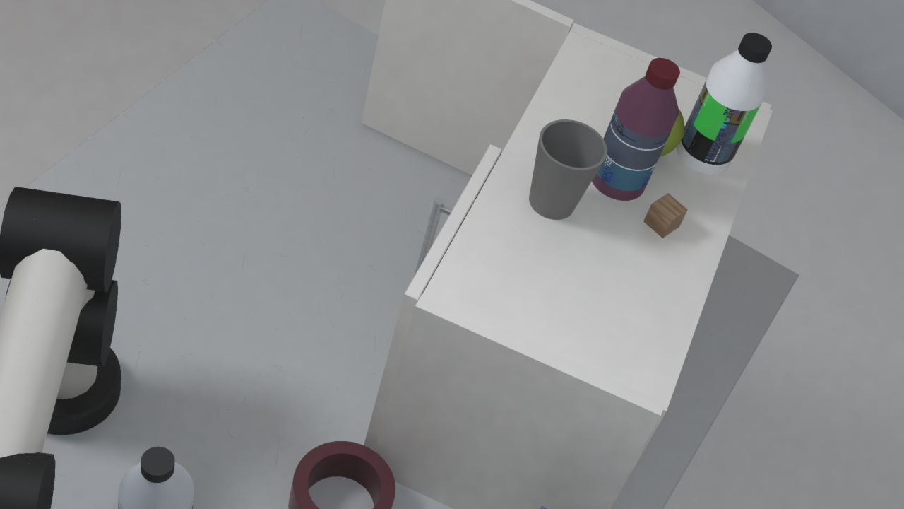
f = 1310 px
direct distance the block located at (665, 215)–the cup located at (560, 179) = 0.4 feet
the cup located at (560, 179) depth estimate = 4.1 feet
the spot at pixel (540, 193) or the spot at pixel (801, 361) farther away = the spot at pixel (801, 361)
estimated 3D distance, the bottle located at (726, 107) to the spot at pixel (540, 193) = 0.7 feet
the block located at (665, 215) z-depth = 4.2 feet
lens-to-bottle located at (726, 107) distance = 4.3 feet
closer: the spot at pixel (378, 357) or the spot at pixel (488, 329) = the spot at pixel (488, 329)
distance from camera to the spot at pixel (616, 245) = 4.2 feet
